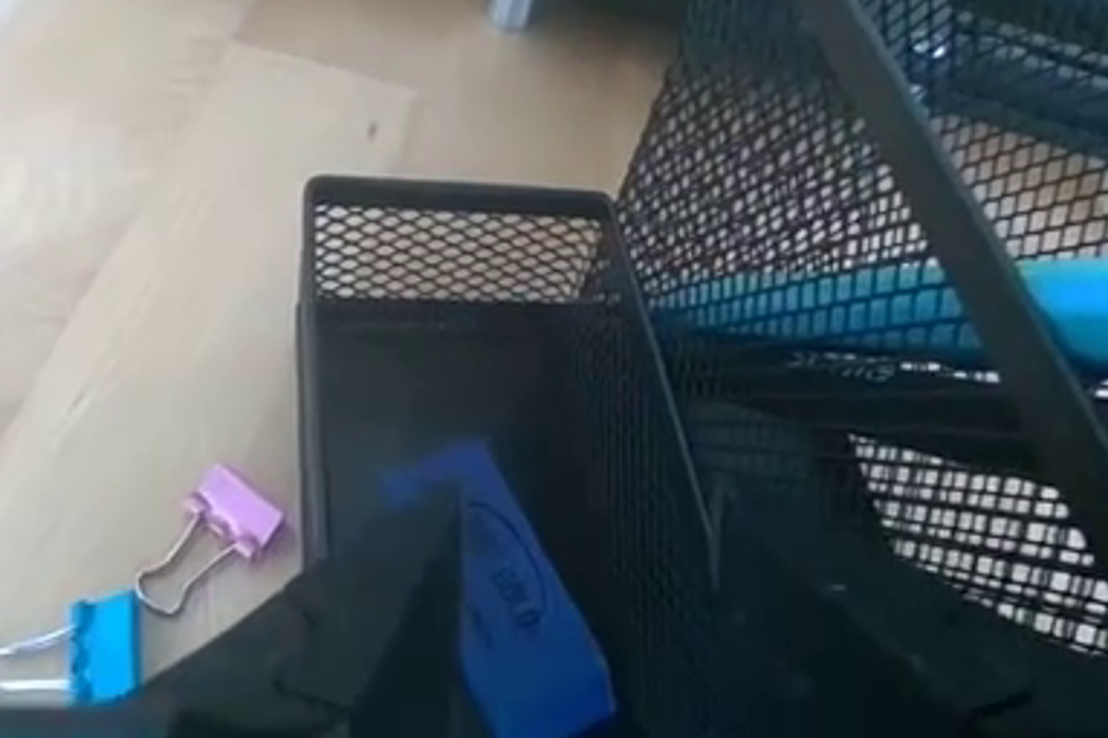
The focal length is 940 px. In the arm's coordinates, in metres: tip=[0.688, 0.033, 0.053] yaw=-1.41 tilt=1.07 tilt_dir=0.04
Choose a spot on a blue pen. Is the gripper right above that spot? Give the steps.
Blue pen: pixel (1071, 316)
Going straight down, the gripper lands at: (494, 688)
Error right in the picture ≈ 0.024 m
Error up in the picture ≈ -0.006 m (measured parallel to the ground, though from here the point appears above the landing spot)
Picture right, in the arm's axes = (cos(yaw), sin(yaw)) = (cos(-1.41), sin(-1.41)) = (0.160, -0.987)
Picture up, in the arm's axes = (-sin(yaw), cos(yaw)) = (0.987, 0.160)
Move = error right × picture right + error up × picture up = 0.024 × (0.160, -0.987) + (-0.006) × (0.987, 0.160) = (-0.002, -0.025) m
Target = tip + move = (0.688, 0.033) + (-0.002, -0.025) = (0.686, 0.008) m
Distance to move = √((-0.002)² + (-0.025)²) = 0.025 m
Lined up (within 0.02 m)? 0.025 ≥ 0.02, so no
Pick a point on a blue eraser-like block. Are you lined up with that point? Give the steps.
Blue eraser-like block: pixel (499, 597)
Going straight down, the gripper lands at: (494, 688)
Error right in the picture ≈ 0.000 m
Error up in the picture ≈ 0.014 m
Picture right, in the arm's axes = (cos(yaw), sin(yaw)) = (cos(-1.41), sin(-1.41)) = (0.160, -0.987)
Picture up, in the arm's axes = (-sin(yaw), cos(yaw)) = (0.987, 0.160)
Move = error right × picture right + error up × picture up = 0.000 × (0.160, -0.987) + 0.014 × (0.987, 0.160) = (0.014, 0.002) m
Target = tip + move = (0.688, 0.033) + (0.014, 0.002) = (0.702, 0.035) m
Distance to move = √(0.014² + 0.002²) = 0.014 m
Lined up (within 0.02 m)? 0.014 < 0.02, so yes
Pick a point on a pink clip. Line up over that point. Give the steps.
Pink clip: pixel (227, 516)
Going straight down, the gripper lands at: (494, 688)
Error right in the picture ≈ -0.044 m
Error up in the picture ≈ 0.025 m
Picture right, in the arm's axes = (cos(yaw), sin(yaw)) = (cos(-1.41), sin(-1.41)) = (0.160, -0.987)
Picture up, in the arm's axes = (-sin(yaw), cos(yaw)) = (0.987, 0.160)
Move = error right × picture right + error up × picture up = -0.044 × (0.160, -0.987) + 0.025 × (0.987, 0.160) = (0.018, 0.047) m
Target = tip + move = (0.688, 0.033) + (0.018, 0.047) = (0.706, 0.080) m
Distance to move = √(0.018² + 0.047²) = 0.050 m
Lined up before the move (within 0.02 m)? 0.050 ≥ 0.02, so no
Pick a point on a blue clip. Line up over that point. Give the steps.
Blue clip: pixel (73, 649)
Going straight down, the gripper lands at: (494, 688)
Error right in the picture ≈ -0.062 m
Error up in the picture ≈ 0.001 m
Picture right, in the arm's axes = (cos(yaw), sin(yaw)) = (cos(-1.41), sin(-1.41)) = (0.160, -0.987)
Picture up, in the arm's axes = (-sin(yaw), cos(yaw)) = (0.987, 0.160)
Move = error right × picture right + error up × picture up = -0.062 × (0.160, -0.987) + 0.001 × (0.987, 0.160) = (-0.009, 0.061) m
Target = tip + move = (0.688, 0.033) + (-0.009, 0.061) = (0.679, 0.094) m
Distance to move = √((-0.009)² + 0.061²) = 0.062 m
Lined up before the move (within 0.02 m)? 0.062 ≥ 0.02, so no
